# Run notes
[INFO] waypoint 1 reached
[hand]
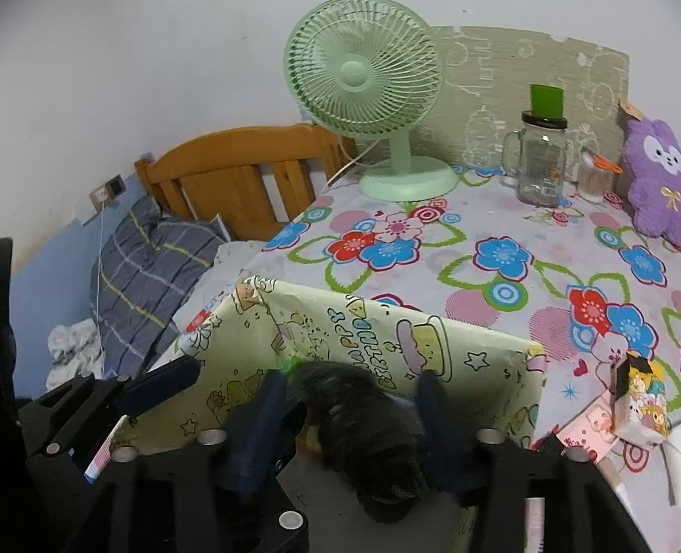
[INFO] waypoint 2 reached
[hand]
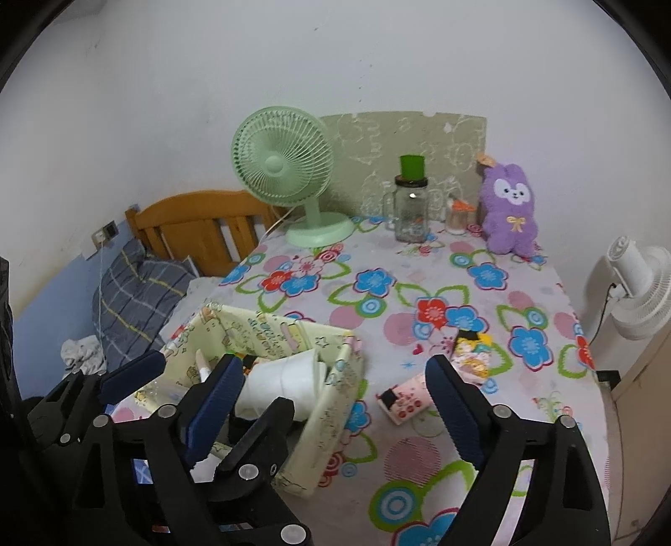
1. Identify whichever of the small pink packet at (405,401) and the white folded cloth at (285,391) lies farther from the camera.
The small pink packet
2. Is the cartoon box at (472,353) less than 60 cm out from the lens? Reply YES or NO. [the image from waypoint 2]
YES
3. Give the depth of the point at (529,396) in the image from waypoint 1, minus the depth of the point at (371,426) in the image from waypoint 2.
-14.1 cm
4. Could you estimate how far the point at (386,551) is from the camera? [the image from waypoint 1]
12.8 cm
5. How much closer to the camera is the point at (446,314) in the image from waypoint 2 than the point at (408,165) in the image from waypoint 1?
12.7 cm
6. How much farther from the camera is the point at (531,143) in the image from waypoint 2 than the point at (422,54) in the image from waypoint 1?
11.5 cm
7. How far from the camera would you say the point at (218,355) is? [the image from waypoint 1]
19.1 cm
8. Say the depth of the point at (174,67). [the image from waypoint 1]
66.9 cm
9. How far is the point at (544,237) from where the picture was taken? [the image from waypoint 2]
52.5 cm
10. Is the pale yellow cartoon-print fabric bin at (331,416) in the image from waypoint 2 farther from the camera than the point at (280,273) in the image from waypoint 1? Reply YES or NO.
NO
